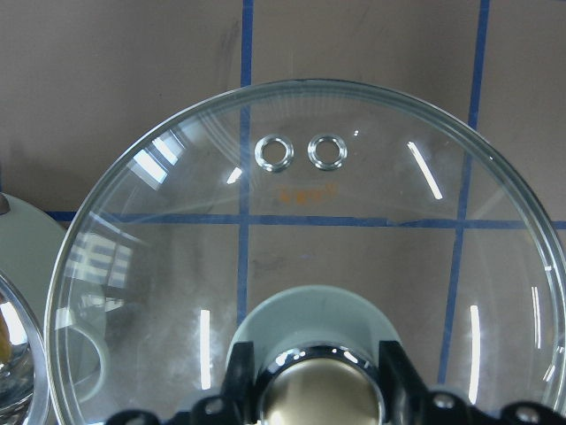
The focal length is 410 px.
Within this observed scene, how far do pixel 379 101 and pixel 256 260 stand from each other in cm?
27.9

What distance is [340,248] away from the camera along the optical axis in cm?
43.8

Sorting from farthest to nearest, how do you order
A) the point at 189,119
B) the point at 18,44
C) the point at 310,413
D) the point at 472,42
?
the point at 472,42, the point at 18,44, the point at 189,119, the point at 310,413

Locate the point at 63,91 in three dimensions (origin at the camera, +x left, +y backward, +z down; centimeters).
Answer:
(21.4, -38.7, -11.2)

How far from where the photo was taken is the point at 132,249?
210mm

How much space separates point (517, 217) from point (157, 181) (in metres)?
0.171

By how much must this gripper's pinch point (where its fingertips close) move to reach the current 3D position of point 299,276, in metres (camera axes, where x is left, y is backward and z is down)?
(-0.001, -0.276, 0.011)

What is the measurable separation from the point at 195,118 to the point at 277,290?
0.948 feet

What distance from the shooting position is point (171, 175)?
8.03 inches

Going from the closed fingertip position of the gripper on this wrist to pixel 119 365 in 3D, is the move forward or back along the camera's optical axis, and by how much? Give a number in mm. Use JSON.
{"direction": "forward", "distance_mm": 51}

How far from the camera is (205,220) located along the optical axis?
0.409m

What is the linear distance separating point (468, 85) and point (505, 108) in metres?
0.048

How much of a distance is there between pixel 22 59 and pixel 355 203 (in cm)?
34.8

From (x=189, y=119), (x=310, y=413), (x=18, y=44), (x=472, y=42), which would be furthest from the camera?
(x=472, y=42)

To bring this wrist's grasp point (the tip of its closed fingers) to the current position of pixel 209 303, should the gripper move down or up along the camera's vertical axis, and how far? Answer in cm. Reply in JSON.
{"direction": "down", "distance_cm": 2.9}

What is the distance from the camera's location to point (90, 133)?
0.396 metres

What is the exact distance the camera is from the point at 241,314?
0.439 meters

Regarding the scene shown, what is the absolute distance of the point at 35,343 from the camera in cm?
29.7

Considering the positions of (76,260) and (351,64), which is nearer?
(76,260)

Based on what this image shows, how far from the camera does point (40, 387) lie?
0.306m

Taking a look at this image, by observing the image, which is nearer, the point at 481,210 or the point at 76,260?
the point at 76,260

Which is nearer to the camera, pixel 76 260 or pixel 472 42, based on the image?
pixel 76 260

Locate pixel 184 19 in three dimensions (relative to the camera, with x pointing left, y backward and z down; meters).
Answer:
(0.098, -0.384, -0.179)

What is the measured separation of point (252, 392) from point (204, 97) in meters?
0.322

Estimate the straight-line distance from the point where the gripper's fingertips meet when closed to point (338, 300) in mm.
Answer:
29

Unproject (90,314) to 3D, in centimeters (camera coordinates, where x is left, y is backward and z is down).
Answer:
(9.5, -19.5, 5.0)

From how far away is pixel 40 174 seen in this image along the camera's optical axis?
39.9cm
